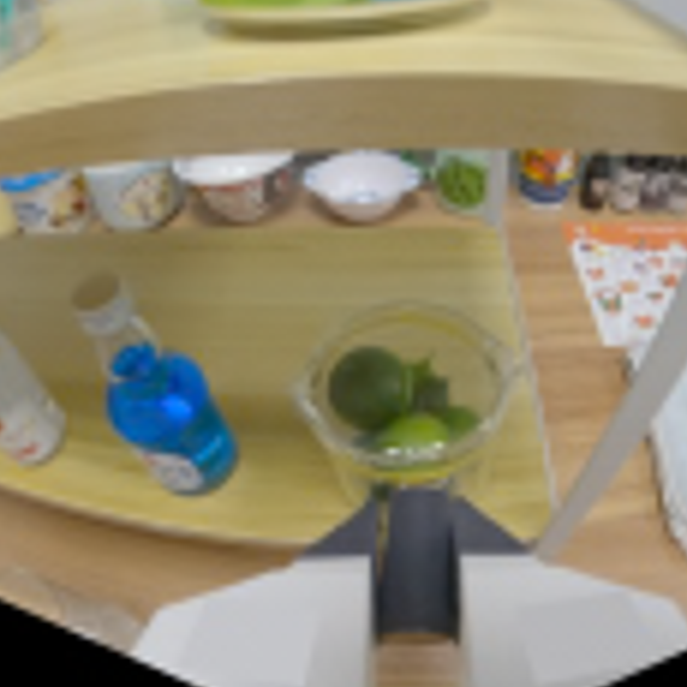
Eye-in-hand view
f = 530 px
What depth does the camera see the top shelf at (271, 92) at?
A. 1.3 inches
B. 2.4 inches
B

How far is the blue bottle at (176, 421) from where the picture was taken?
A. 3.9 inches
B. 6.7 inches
B

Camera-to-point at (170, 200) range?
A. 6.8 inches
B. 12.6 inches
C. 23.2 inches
C

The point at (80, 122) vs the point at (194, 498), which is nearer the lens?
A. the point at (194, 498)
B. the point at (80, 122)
B

